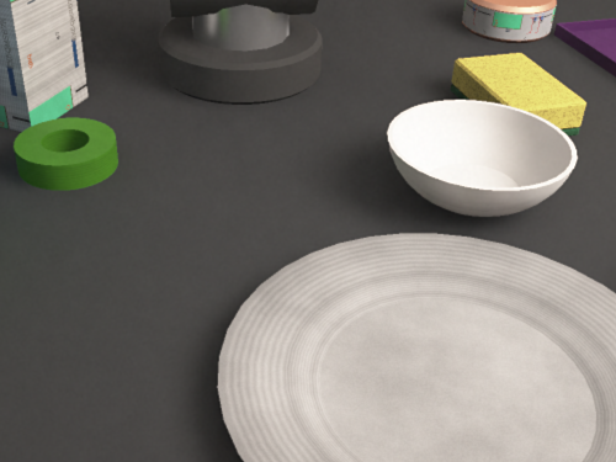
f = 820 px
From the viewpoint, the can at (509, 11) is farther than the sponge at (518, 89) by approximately 13.2 cm.
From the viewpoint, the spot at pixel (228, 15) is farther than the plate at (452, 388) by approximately 23.4 cm.
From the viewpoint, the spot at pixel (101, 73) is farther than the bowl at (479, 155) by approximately 10.7 cm.
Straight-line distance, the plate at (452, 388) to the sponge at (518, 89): 30.6 cm.
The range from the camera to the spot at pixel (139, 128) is 60.6 cm.
